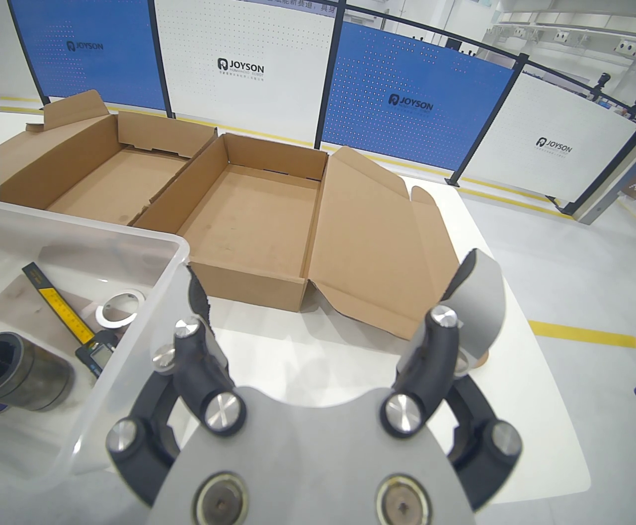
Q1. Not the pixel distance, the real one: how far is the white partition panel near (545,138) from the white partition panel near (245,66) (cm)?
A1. 273 cm

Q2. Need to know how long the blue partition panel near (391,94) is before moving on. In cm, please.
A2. 137 cm

